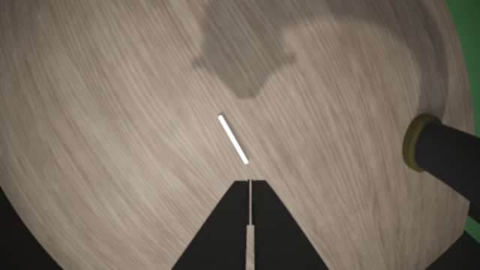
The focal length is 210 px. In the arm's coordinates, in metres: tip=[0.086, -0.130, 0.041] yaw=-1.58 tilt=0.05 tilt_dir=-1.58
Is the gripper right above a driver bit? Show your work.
Driver bit: pixel (232, 138)
Spot straight below the gripper: (243, 131)
Gap right in the image: about -0.013 m
Gap up in the image: about -0.006 m
Image right, in the arm's axes = (cos(yaw), sin(yaw)) = (cos(-1.58), sin(-1.58)) = (-0.009, -1.000)
Image up, in the arm's axes = (-sin(yaw), cos(yaw)) = (1.000, -0.009)
Move = gap right * image right + gap up * image up = -0.013 * (-0.009, -1.000) + (-0.006) * (1.000, -0.009) = (-0.006, 0.013) m
Goal = tip + move = (0.086, -0.130) + (-0.006, 0.013) = (0.080, -0.117) m
Length of the move = sqrt((-0.006)^2 + 0.013^2) = 0.014 m
Lined up (within 0.02 m)? 0.014 < 0.02, so yes
